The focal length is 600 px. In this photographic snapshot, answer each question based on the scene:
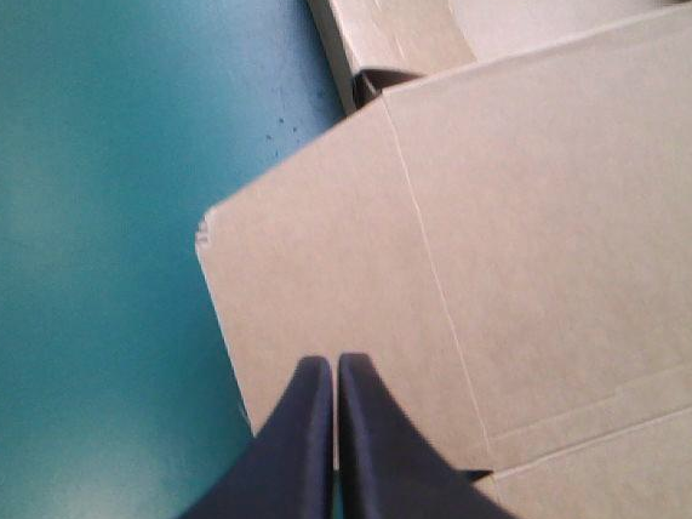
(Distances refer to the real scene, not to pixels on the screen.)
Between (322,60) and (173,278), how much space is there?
162 mm

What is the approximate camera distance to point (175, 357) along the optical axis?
32.4 centimetres

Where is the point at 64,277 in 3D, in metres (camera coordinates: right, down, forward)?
(-0.160, 0.010, 0.339)

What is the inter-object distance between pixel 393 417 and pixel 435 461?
0.014m

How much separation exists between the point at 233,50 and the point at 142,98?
6.5 centimetres

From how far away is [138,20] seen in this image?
38.5 cm

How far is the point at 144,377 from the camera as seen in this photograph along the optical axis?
1.056 ft

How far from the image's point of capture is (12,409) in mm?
320

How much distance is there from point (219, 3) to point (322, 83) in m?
0.092

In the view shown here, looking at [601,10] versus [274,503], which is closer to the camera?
[274,503]

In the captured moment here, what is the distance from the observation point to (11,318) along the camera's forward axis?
333mm

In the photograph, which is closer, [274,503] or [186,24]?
[274,503]

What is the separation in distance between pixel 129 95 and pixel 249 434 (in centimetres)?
21.9

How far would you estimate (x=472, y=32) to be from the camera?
1.213ft

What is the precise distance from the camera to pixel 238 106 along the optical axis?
0.365 metres

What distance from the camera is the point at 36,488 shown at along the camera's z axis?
309mm

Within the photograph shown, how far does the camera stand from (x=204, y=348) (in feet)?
1.066

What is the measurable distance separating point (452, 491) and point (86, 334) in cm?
30.0

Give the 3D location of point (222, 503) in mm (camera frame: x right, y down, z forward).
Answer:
(-14, 28, 70)

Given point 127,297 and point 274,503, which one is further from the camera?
point 127,297

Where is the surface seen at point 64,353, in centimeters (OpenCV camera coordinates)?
(-15.3, 5.1, 32.7)
